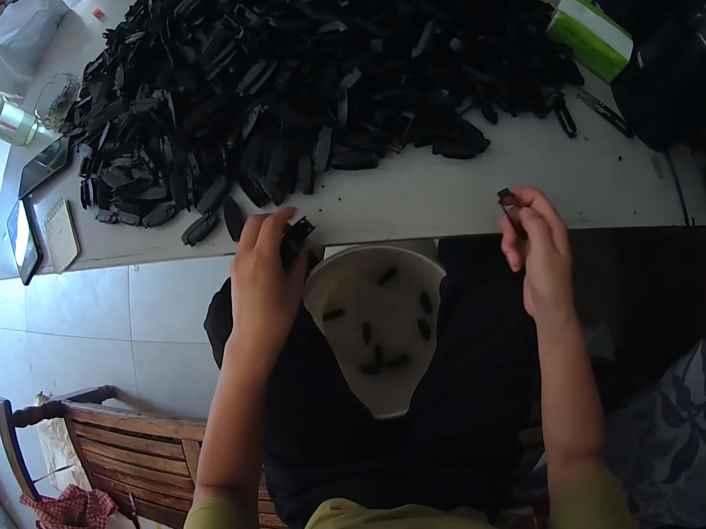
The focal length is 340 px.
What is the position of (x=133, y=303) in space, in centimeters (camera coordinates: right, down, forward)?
(-73.2, 13.0, 93.7)

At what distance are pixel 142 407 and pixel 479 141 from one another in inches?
46.57

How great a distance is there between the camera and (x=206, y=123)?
0.32m

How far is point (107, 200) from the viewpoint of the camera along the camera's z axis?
0.36m

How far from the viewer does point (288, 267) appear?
29.7cm

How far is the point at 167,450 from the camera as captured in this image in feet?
1.93

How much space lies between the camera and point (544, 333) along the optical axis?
0.27 metres

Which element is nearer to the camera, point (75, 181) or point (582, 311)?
point (75, 181)

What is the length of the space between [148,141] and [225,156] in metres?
0.13

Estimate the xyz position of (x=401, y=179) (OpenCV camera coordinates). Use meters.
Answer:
(0.052, -0.090, 0.345)

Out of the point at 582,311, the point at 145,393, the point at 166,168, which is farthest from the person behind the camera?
the point at 145,393

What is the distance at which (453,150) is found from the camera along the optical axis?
13.01 inches

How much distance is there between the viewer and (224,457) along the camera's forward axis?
26.5 centimetres

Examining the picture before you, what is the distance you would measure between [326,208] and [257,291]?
0.412 feet

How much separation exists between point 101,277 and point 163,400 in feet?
1.71

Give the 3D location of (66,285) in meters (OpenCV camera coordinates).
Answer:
(-1.163, 0.084, 0.984)

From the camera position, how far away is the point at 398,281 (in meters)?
0.83

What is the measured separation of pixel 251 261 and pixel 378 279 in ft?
1.92

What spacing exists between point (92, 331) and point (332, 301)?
36.94 inches

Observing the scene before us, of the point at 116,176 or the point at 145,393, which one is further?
the point at 145,393

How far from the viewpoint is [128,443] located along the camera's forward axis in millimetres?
576

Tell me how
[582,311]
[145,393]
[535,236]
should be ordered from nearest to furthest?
[535,236], [582,311], [145,393]

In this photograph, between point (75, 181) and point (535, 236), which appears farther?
point (75, 181)
